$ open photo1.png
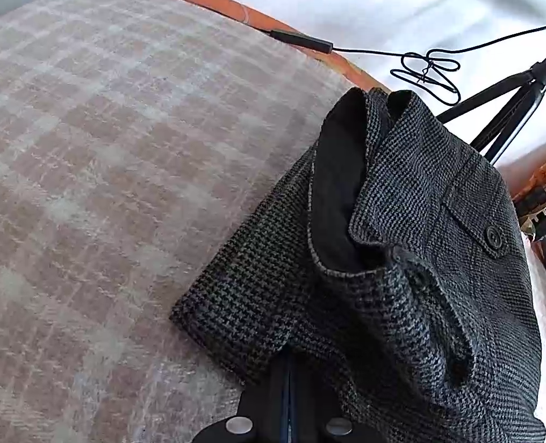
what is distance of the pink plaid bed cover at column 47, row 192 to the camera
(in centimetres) 11.4 centimeters
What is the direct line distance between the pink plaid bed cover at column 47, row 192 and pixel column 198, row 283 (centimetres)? 7.6 centimeters
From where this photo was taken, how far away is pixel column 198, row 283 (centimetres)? 11.8 centimeters
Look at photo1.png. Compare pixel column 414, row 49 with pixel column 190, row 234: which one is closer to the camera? Pixel column 190, row 234
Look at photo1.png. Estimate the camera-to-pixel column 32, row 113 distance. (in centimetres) 13.0 centimeters
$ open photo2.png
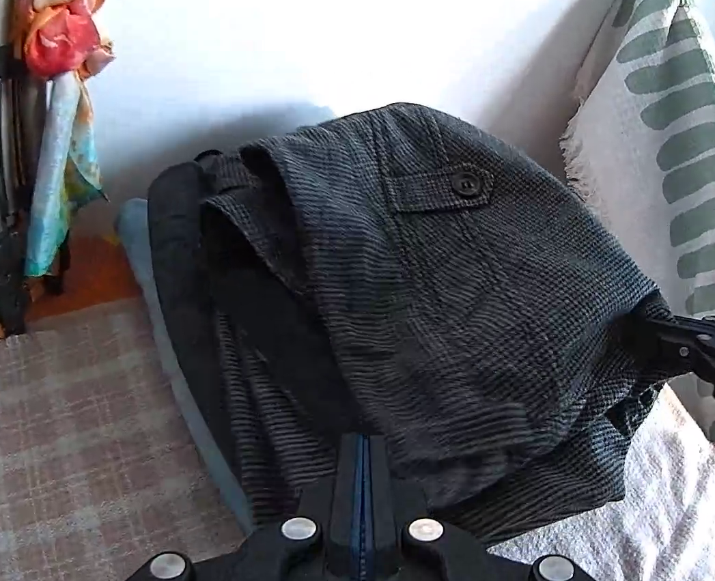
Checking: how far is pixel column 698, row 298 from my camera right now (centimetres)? 39.2 centimeters
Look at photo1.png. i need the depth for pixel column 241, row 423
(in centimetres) 6.9 centimeters
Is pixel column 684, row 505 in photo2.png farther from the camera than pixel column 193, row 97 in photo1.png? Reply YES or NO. YES
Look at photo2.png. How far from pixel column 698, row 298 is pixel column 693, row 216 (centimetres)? 10.1 centimeters
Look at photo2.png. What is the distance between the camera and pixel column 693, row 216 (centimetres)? 38.8 centimeters
